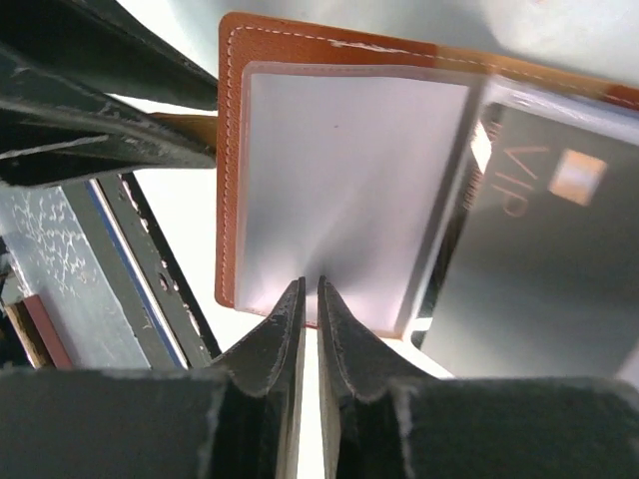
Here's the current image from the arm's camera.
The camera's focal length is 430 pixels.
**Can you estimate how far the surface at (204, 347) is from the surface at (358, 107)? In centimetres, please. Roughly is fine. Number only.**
23

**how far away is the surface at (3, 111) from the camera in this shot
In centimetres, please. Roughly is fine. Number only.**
14

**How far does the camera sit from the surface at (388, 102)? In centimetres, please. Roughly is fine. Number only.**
12

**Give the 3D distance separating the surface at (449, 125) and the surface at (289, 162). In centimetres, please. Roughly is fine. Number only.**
5

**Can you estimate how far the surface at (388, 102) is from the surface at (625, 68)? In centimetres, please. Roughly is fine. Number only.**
6

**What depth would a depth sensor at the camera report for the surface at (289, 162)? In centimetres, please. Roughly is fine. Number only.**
14

